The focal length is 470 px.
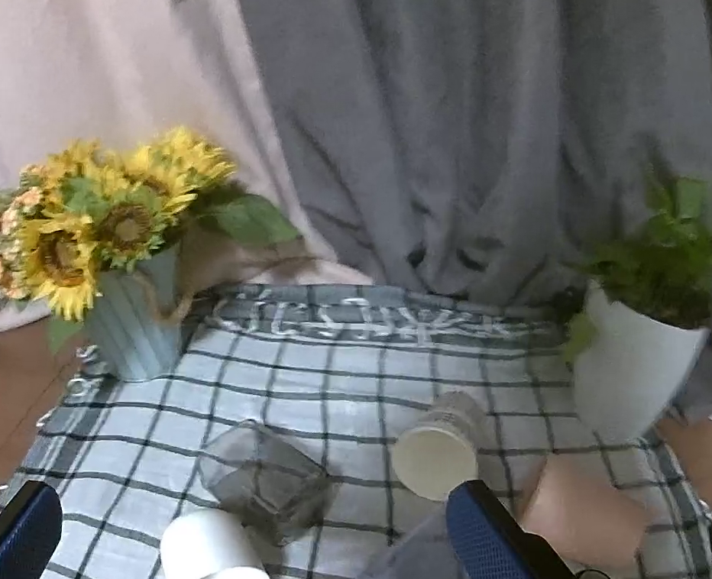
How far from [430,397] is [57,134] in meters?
0.53

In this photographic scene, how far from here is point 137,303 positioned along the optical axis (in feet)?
1.43

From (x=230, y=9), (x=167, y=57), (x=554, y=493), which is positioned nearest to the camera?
(x=554, y=493)

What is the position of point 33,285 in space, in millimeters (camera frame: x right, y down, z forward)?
(-275, -11, 338)

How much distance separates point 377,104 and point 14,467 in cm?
53.0

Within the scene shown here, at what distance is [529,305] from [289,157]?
14.16 inches

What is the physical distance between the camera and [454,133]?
49.0cm

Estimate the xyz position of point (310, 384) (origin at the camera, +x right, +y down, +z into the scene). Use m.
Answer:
(-0.049, 0.104, 0.506)

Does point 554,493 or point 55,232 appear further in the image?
point 55,232

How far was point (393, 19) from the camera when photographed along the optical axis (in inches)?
16.53

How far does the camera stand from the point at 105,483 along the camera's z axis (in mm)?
356

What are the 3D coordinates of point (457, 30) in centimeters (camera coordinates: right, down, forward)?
(12.3, -28.0, 44.8)

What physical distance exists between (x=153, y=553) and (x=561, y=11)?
68.3cm

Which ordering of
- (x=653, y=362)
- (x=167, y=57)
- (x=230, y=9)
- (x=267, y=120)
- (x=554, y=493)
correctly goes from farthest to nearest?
(x=267, y=120)
(x=230, y=9)
(x=167, y=57)
(x=653, y=362)
(x=554, y=493)

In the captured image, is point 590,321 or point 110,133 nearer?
point 590,321

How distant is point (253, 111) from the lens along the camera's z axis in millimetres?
539

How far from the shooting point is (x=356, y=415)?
0.46 meters

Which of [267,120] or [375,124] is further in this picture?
[267,120]

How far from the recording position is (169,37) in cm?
42.7

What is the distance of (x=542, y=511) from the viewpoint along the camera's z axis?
30.0 cm

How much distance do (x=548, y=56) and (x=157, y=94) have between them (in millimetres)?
422

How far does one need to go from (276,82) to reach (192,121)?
0.11 m

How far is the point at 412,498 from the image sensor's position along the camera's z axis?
37.5 centimetres
